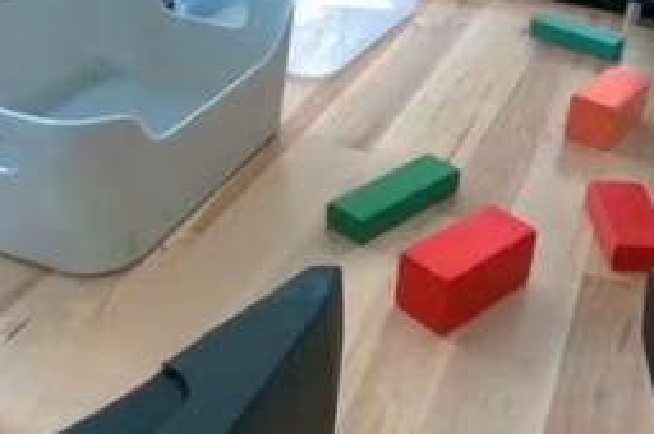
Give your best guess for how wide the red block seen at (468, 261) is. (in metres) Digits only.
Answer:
0.039
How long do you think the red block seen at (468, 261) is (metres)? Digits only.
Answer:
0.069
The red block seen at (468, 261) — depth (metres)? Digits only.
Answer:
0.349
